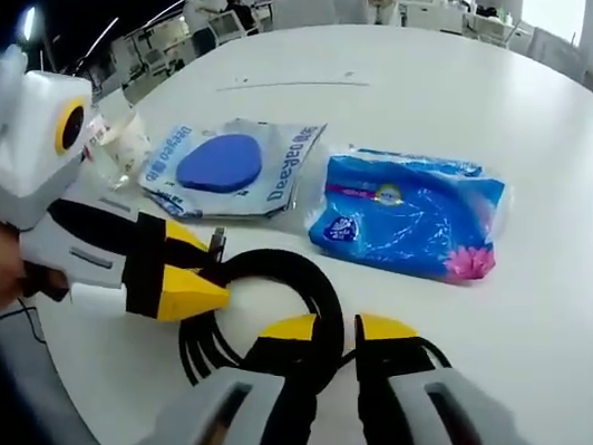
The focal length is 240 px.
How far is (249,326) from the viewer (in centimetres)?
14.3

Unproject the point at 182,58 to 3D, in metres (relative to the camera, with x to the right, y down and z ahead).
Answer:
(-2.246, -2.888, 3.159)

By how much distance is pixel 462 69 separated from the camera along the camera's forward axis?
11.52 inches

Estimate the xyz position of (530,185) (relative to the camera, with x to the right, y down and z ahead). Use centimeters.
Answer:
(22.3, -3.2, 14.0)

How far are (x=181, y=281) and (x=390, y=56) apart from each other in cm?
49.9

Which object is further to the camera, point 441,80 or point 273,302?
point 441,80

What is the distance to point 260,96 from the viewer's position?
327 mm

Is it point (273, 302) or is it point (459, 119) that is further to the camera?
point (459, 119)

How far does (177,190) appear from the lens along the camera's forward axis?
22.6 cm

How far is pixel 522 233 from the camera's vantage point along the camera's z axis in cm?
12.2

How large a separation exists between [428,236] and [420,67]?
0.359 metres

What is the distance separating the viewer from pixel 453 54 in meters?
0.349

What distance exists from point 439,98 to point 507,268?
0.243 m

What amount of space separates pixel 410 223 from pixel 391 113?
0.162 metres

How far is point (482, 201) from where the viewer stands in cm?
12.2

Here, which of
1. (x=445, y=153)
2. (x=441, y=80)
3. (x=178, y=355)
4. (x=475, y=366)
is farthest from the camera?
(x=441, y=80)

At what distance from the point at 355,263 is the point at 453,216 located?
2.97 inches

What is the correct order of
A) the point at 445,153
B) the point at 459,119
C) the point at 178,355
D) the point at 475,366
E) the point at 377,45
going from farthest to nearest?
1. the point at 377,45
2. the point at 459,119
3. the point at 445,153
4. the point at 178,355
5. the point at 475,366

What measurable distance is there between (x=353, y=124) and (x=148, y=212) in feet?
0.828

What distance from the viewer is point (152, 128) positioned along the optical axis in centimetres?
38.1

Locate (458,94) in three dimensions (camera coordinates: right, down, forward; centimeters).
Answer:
(22.9, -18.6, 24.2)

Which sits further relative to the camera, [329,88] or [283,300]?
[329,88]

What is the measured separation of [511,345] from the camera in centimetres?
8.7
